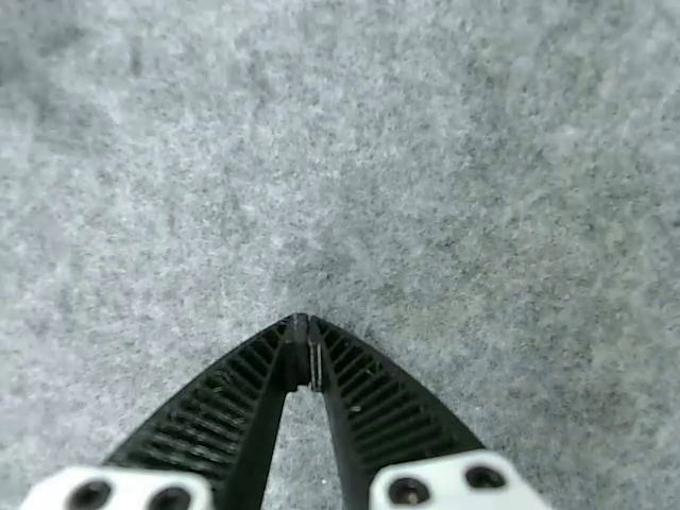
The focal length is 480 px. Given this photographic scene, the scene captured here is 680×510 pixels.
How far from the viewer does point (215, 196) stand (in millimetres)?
131

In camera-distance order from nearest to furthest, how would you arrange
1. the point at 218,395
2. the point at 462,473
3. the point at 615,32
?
1. the point at 462,473
2. the point at 218,395
3. the point at 615,32

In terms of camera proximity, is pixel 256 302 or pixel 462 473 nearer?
pixel 462 473

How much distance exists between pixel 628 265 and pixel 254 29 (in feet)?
0.393

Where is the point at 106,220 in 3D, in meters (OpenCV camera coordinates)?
(-0.060, -0.008, 0.132)

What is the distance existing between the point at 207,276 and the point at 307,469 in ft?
0.210

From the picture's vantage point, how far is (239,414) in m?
0.092

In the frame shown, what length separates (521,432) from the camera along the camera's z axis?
0.464 ft

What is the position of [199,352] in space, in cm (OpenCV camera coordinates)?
(-3.6, 2.9, 13.8)

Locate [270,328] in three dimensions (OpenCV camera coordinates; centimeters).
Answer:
(-1.4, 2.0, 11.9)

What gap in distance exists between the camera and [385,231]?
13.3cm

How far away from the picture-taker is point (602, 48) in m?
0.126

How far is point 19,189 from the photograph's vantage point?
0.131 meters

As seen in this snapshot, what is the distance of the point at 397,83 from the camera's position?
12.7 cm

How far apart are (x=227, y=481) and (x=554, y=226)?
10.5 cm

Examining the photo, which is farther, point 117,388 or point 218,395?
point 117,388

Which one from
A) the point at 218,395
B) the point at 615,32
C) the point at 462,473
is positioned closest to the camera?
the point at 462,473

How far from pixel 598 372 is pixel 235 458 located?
4.32 inches

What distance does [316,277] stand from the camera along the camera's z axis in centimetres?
13.5

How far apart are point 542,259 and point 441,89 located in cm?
5.4

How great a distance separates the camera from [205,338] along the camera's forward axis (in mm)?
137
